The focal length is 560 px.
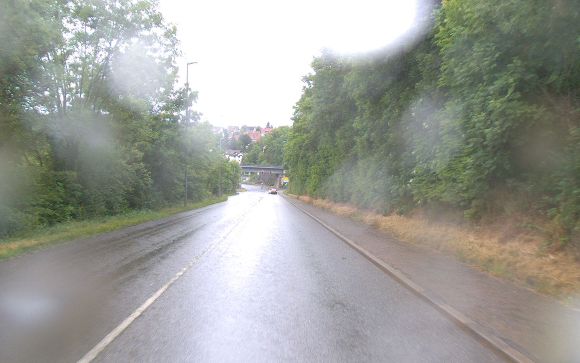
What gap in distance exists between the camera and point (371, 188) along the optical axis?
30403 millimetres

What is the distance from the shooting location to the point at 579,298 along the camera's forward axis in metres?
7.93

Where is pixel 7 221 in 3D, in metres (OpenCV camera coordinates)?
(-8.16, 1.10, 16.21)

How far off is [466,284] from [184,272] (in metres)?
5.01

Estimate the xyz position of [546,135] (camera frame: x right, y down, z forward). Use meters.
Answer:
(5.39, -0.93, 11.87)

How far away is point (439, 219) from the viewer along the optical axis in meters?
18.5

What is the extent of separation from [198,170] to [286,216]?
23368mm

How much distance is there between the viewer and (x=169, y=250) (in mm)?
14077

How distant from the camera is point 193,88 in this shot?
127 feet

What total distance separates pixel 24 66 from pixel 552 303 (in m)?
13.3

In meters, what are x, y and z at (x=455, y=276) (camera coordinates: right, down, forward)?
(2.88, 1.58, 9.79)

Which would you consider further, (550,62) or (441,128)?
(441,128)

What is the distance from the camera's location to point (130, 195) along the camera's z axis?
1267 inches

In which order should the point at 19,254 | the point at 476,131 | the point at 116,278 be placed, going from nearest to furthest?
the point at 116,278
the point at 19,254
the point at 476,131

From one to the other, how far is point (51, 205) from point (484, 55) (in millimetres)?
16604

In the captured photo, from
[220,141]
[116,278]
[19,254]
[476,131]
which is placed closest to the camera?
[116,278]

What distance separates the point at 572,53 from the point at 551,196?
9.81ft

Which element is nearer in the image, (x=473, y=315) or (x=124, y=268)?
(x=473, y=315)

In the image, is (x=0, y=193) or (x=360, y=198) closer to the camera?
(x=0, y=193)

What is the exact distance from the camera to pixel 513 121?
453 inches

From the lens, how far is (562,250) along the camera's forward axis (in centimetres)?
1045

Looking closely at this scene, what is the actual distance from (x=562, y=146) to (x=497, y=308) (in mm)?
6346

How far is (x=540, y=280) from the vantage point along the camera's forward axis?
9.55 meters
